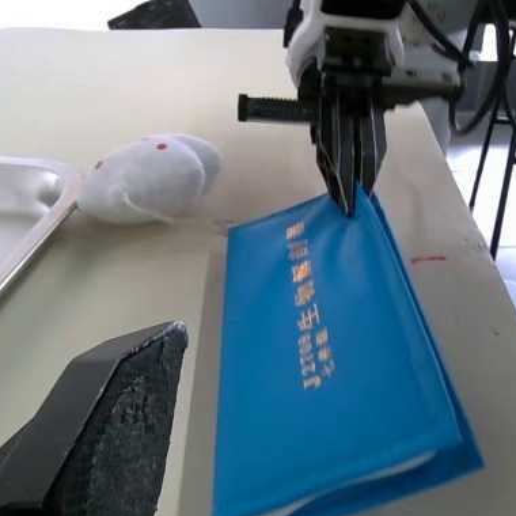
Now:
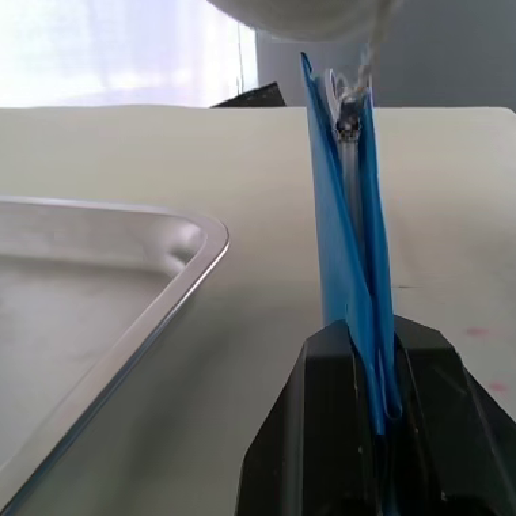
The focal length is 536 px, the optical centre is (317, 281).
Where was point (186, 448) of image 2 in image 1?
[38, 354]
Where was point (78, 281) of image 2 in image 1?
out of view
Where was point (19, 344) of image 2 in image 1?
out of view
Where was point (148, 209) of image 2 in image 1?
[17, 162]
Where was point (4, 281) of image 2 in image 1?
out of view
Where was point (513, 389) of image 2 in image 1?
hidden
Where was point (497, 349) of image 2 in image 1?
hidden
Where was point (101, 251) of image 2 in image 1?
out of view
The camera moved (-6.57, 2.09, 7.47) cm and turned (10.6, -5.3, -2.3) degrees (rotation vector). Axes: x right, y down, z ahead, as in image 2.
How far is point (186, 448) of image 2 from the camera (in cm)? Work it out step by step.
Same point in image 1: (38, 354)
Lens distortion: small
With the camera's turn undone = (38, 354) rotated by (-10.6, 5.3, 2.3) degrees = (84, 443)
Shift in x = 84 − 186 = -102 px
Pixels from centre = 84 − 317 = -233 px
Depth = (focal length × move right − pixels from centre × move ahead) ÷ shift = (536 × (-6.57) − (-233) × 7.47) ÷ (-102) = (-3521.52 − (-1740.51)) ÷ (-102) = -1781.01 ÷ (-102) = 17.5 cm
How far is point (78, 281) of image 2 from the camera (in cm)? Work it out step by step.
Same point in image 1: out of view, so can't triangulate
Estimated depth ≈ 27.4 cm
